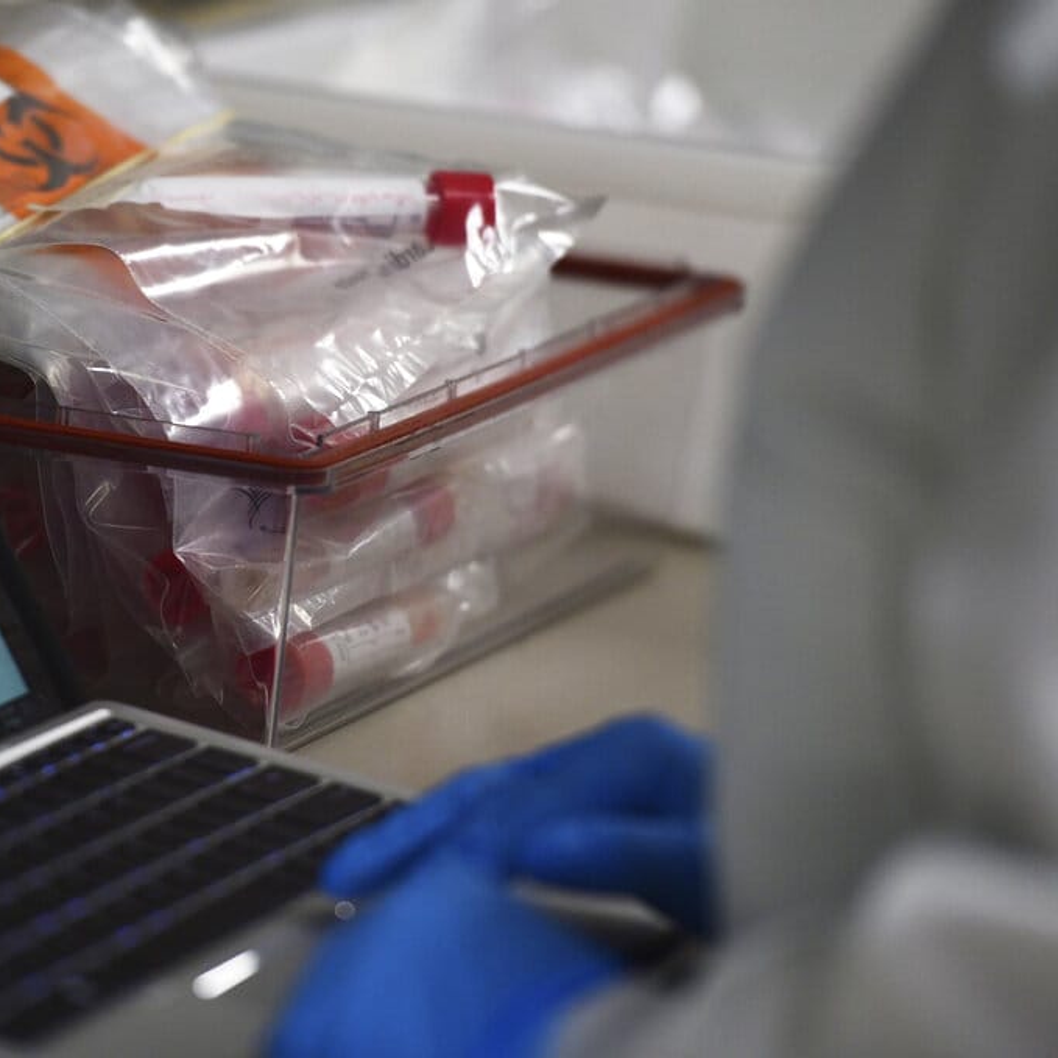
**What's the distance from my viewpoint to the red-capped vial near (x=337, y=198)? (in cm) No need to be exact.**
90 centimeters

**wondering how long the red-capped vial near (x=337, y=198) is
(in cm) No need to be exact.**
12 centimeters

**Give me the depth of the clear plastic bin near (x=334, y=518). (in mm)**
847 millimeters

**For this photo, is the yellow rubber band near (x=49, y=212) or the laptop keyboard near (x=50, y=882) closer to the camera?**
the laptop keyboard

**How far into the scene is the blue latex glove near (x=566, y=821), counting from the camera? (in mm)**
702 millimeters

